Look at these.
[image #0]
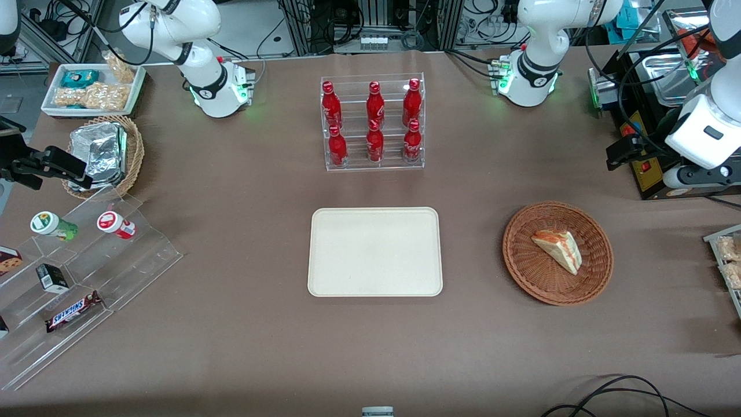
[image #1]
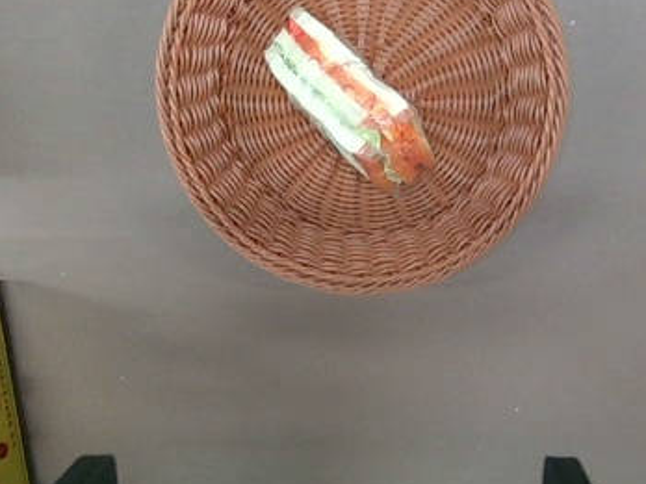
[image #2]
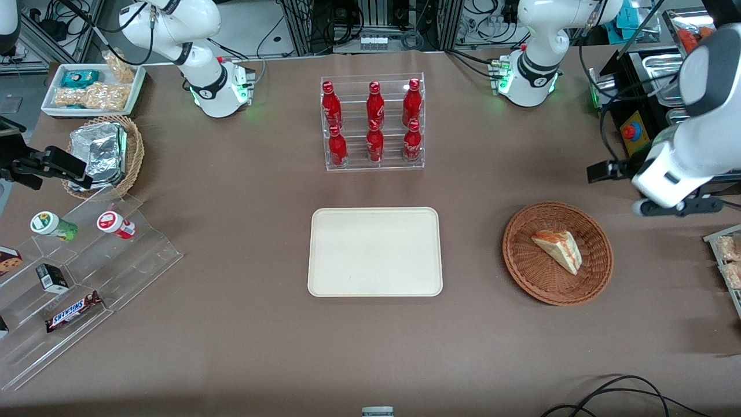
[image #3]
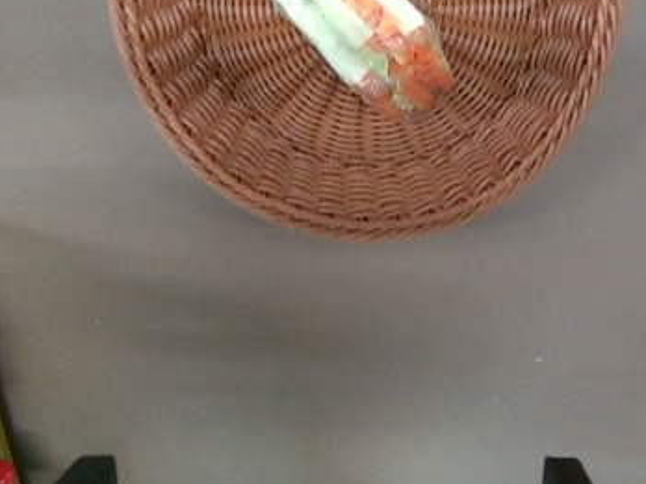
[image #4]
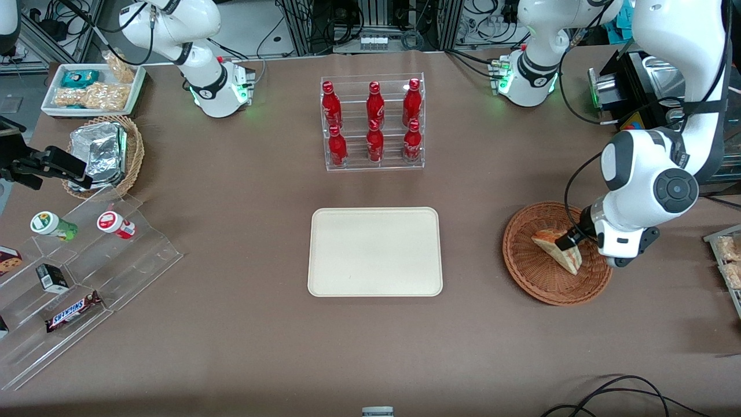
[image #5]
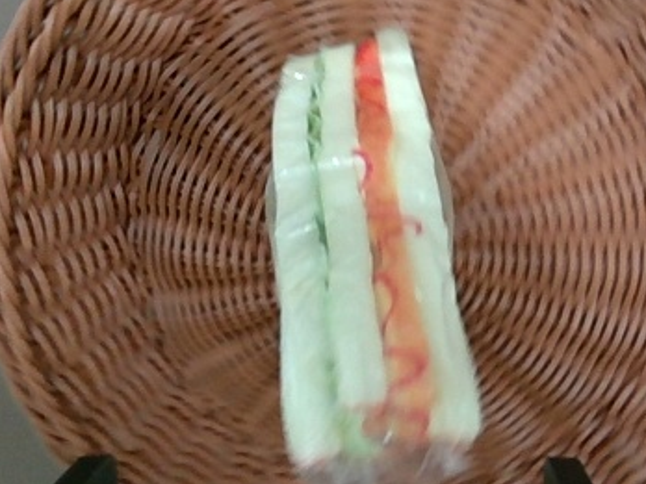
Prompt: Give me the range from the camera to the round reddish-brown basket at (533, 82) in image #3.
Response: ~44.8 cm.

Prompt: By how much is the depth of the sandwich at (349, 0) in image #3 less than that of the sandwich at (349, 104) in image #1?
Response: 9.7 cm.

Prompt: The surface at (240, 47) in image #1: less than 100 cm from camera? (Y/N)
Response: Y.

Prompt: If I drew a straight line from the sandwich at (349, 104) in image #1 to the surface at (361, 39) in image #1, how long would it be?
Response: ~11.1 cm.

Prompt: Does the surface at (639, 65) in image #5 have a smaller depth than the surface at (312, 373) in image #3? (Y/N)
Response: Y.

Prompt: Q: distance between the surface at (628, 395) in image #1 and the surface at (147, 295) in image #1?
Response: ~42.9 cm.

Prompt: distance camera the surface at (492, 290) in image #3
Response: ~53.9 cm.

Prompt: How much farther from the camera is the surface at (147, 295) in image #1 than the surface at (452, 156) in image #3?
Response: 15.9 cm.

